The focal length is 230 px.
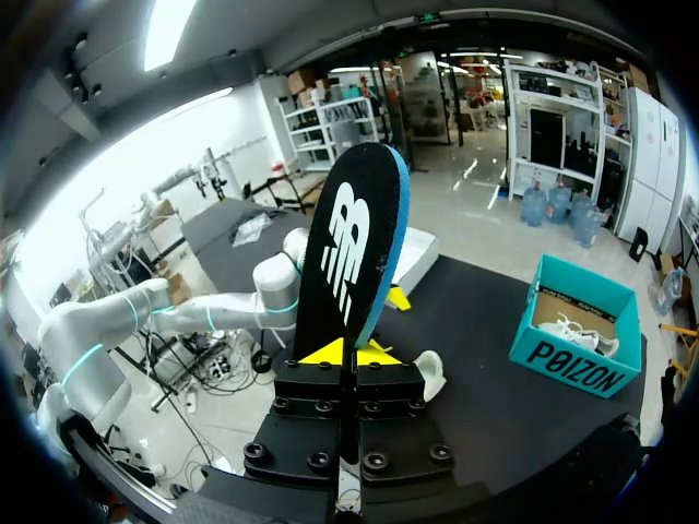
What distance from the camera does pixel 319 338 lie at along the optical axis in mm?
143

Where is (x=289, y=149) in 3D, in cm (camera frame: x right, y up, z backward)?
(-142.7, 251.3, -482.5)

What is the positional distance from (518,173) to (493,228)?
0.985 metres

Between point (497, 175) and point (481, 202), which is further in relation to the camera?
point (497, 175)

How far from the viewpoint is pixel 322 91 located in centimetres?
351.2

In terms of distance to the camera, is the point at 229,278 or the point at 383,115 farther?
the point at 383,115

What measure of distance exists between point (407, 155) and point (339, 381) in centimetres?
402.2

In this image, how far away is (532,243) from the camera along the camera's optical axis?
1.762 meters

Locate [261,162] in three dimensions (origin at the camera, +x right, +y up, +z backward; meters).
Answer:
(-2.006, 2.125, -4.584)

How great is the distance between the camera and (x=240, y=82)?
3.394 meters

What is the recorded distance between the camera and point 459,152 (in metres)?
4.218

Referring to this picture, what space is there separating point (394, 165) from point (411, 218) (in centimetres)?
260.5

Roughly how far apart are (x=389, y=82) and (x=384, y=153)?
381.7 centimetres

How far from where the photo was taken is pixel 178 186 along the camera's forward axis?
3290 millimetres

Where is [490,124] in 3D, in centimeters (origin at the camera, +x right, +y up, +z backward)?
(394.0, 374.4, -487.6)

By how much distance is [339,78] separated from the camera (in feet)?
12.410

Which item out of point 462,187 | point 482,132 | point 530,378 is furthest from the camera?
point 482,132

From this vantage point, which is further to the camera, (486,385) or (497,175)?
(497,175)

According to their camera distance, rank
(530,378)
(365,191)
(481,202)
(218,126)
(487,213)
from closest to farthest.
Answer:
(365,191)
(530,378)
(487,213)
(481,202)
(218,126)

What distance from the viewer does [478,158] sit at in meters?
3.742

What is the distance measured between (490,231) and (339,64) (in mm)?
4810

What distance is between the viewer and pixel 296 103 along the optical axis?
445.4 cm

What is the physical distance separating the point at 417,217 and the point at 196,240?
2.296m
